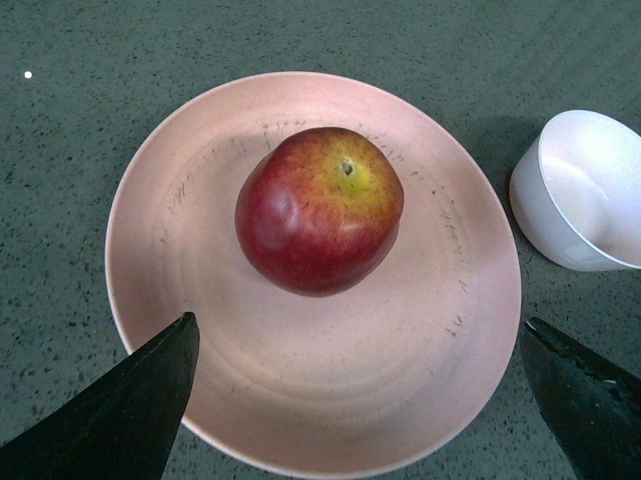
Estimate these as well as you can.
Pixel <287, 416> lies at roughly 0.191 m from the camera.
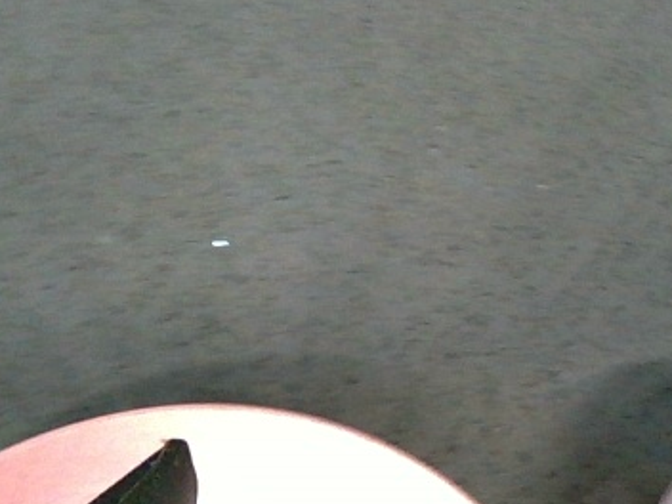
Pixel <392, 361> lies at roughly 0.262 m from the camera.
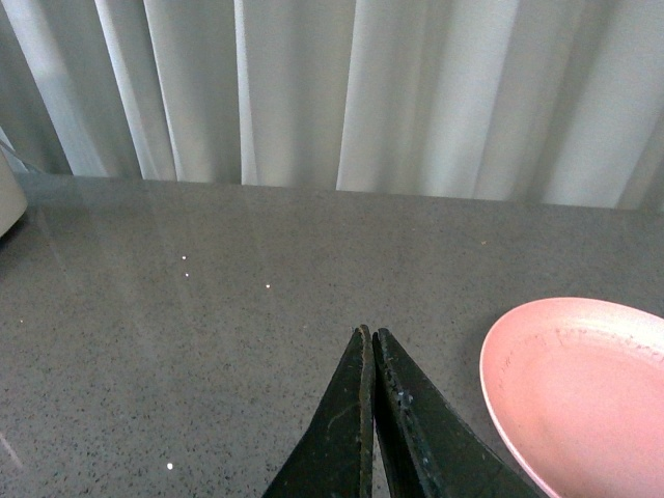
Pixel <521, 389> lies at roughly 0.342 m from the camera.
